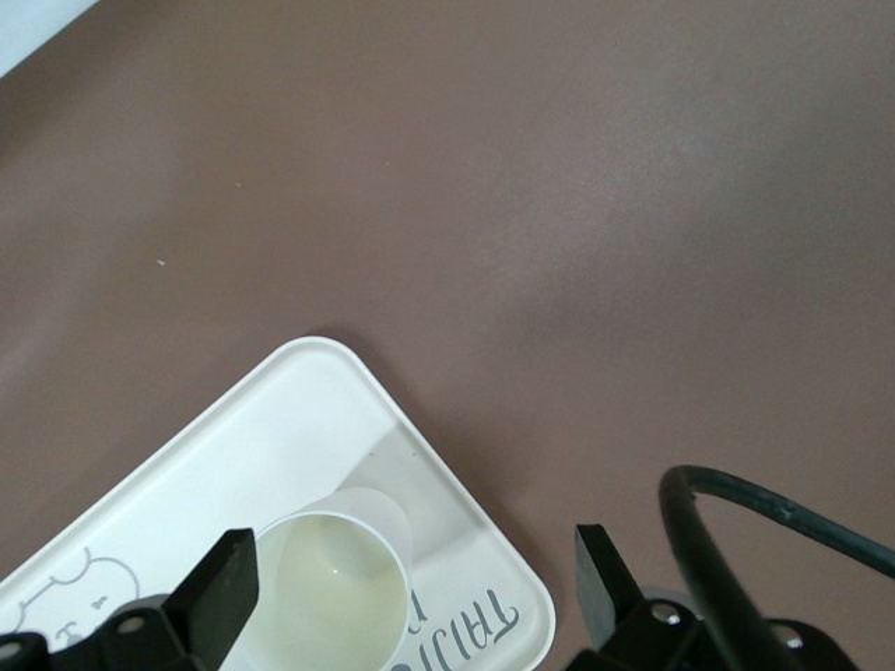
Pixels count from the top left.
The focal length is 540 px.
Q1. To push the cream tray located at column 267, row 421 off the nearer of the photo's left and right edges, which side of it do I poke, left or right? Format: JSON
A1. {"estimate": "right"}

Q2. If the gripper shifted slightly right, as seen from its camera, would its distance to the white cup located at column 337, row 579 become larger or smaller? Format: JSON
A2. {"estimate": "larger"}

